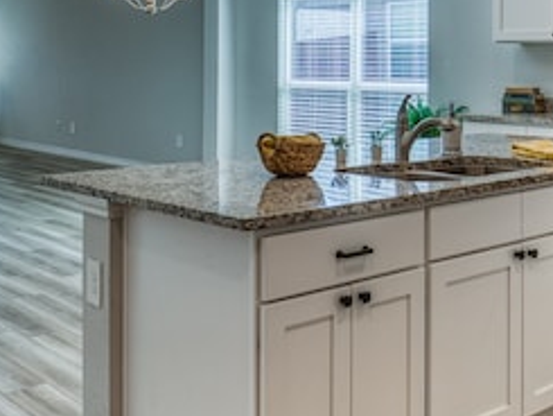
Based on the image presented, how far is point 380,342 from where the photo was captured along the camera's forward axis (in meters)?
2.37

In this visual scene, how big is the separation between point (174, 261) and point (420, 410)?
2.67 feet

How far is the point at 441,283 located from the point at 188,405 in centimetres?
77

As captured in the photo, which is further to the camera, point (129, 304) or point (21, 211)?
point (21, 211)

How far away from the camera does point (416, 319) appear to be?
2461mm

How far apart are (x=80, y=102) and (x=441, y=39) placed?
19.7 ft

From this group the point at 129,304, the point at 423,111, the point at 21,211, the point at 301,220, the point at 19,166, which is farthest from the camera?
the point at 19,166

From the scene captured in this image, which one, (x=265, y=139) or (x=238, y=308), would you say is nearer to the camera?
(x=238, y=308)

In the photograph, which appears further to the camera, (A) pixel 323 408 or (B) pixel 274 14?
(B) pixel 274 14

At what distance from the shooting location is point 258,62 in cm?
801

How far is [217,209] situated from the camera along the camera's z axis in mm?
2106

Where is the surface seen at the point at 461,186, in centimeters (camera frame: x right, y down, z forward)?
(53, -6, 253)

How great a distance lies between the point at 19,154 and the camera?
11.6 metres

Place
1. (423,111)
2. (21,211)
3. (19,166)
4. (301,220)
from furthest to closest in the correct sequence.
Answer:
1. (19,166)
2. (21,211)
3. (423,111)
4. (301,220)

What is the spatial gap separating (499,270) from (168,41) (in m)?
7.20

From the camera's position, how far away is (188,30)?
9056mm

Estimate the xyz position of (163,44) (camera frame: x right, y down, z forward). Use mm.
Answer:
(-1199, -1750, 9464)

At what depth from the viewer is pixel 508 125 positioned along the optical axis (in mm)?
5374

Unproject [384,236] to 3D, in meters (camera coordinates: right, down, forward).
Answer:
(0.28, 0.07, 2.34)

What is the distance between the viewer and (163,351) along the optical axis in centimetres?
240

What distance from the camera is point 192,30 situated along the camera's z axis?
8.98 meters

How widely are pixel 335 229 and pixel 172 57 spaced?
7429 mm

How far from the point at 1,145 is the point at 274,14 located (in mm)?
6389
